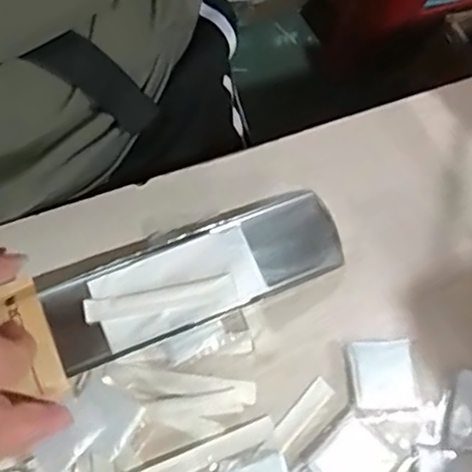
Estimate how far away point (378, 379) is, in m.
0.390
